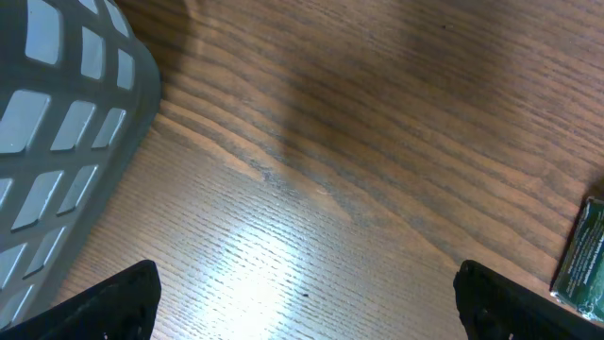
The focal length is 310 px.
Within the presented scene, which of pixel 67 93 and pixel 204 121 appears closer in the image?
pixel 67 93

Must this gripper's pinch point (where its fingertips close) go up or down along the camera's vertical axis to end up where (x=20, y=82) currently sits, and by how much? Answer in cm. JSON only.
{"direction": "up", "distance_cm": 6.1}

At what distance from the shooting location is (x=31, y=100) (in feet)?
0.331

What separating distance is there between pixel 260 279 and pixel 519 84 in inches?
7.87

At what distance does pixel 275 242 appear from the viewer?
7.86 inches

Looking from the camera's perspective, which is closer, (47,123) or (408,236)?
(47,123)

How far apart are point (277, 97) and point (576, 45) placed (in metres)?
0.177

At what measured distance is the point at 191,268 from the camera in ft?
0.678

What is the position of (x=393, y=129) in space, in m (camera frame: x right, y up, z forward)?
(0.054, 0.025, 0.189)

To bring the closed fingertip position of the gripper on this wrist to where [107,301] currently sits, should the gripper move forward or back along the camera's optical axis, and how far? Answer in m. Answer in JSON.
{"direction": "back", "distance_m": 0.024}

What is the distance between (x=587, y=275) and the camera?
17.0 centimetres

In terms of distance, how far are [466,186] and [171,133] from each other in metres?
0.191

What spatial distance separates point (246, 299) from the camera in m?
0.204

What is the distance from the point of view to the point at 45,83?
10.4cm

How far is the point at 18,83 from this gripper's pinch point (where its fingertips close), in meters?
0.107

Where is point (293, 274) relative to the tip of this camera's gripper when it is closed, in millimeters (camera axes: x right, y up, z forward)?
(-7, -34, 104)

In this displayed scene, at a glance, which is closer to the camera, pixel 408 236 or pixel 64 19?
pixel 64 19

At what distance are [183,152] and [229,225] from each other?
0.057m

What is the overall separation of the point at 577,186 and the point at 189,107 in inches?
9.59

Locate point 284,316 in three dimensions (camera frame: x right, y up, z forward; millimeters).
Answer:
(-14, -96, 202)

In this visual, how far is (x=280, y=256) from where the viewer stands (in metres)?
0.200

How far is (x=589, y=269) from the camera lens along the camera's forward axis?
0.169m

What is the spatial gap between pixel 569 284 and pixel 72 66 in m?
0.269

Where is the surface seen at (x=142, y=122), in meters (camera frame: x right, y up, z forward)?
(-0.100, 0.030, 0.189)

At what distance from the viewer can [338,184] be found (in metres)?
0.194
